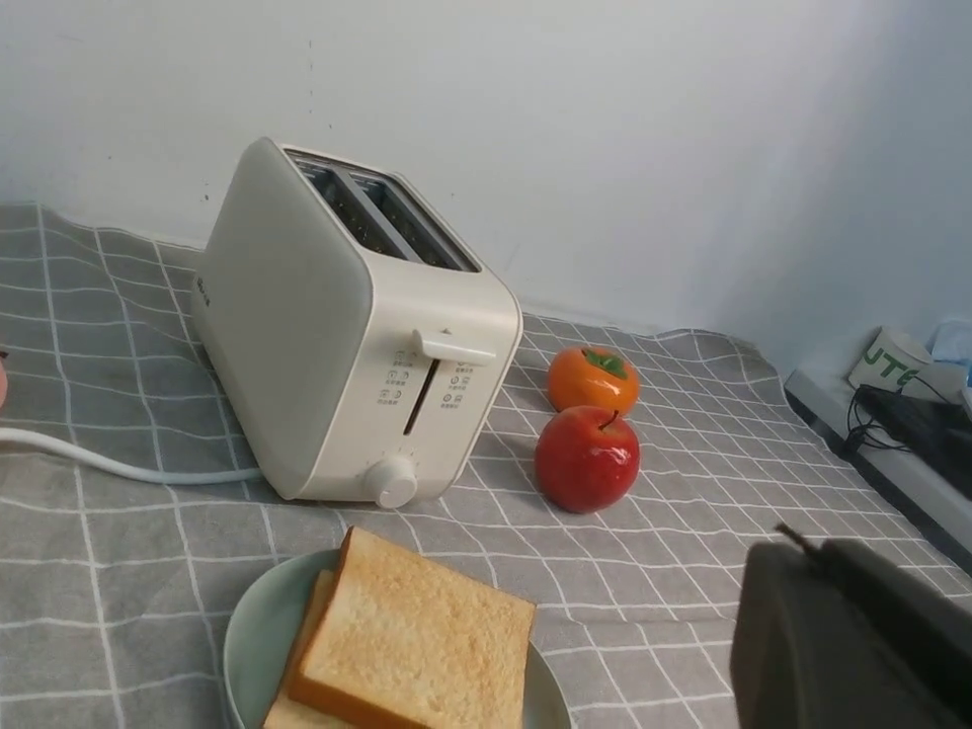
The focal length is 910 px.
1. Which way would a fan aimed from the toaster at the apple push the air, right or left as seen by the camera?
Right
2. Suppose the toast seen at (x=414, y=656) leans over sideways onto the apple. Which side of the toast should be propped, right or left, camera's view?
Right
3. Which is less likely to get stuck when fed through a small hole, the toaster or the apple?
The apple
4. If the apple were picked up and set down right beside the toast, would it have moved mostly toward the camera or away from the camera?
Toward the camera
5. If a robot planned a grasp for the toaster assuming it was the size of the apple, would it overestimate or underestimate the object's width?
Underestimate
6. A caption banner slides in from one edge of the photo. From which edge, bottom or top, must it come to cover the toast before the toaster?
Bottom
